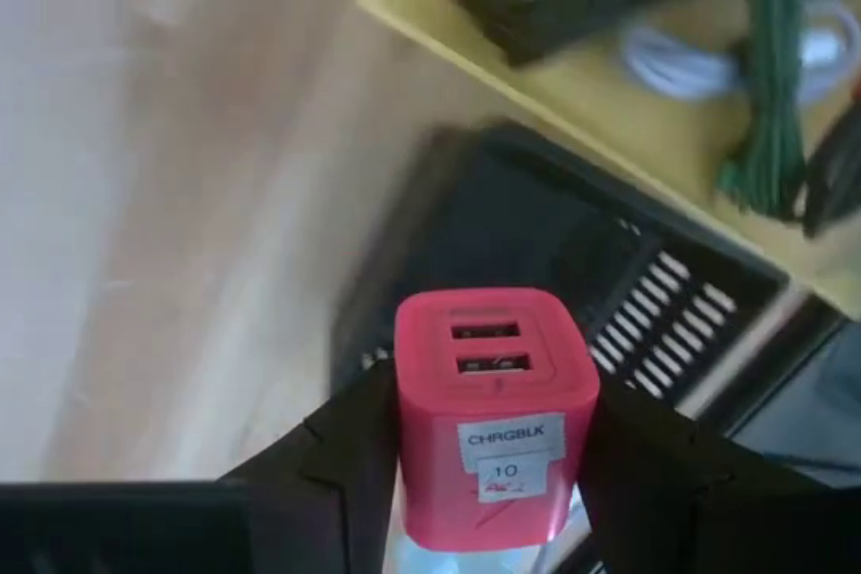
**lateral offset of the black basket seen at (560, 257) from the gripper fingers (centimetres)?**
4.3 right

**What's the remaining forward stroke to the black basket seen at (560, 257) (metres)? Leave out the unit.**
0.113

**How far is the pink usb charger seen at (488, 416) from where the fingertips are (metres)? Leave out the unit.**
0.031

